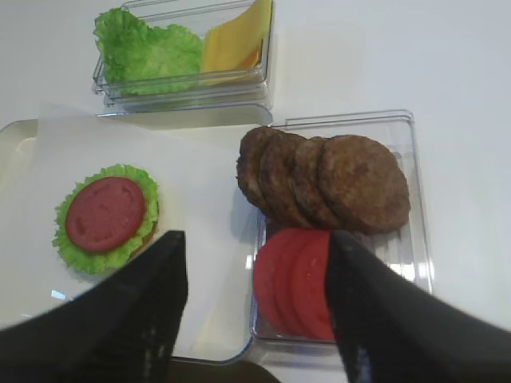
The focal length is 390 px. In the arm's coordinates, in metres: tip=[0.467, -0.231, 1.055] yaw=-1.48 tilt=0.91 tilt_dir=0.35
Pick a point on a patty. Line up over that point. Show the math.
Patty: pixel (361, 177)
Where the gripper would land: (342, 338)
Offset right in the picture: about 0.032 m
Offset up in the picture: about 0.124 m
Picture right, in the arm's axes = (cos(yaw), sin(yaw)) = (cos(-1.48), sin(-1.48)) = (0.091, -0.996)
Picture up, in the arm's axes = (-sin(yaw), cos(yaw)) = (0.996, 0.091)
Move = offset right * picture right + offset up * picture up = 0.032 * (0.091, -0.996) + 0.124 * (0.996, 0.091) = (0.126, -0.021) m
Goal = tip + move = (0.467, -0.231) + (0.126, -0.021) = (0.593, -0.252) m
Distance to move = sqrt(0.126^2 + (-0.021)^2) = 0.128 m
Lined up before the move (within 0.02 m)? 0.128 >= 0.02, so no
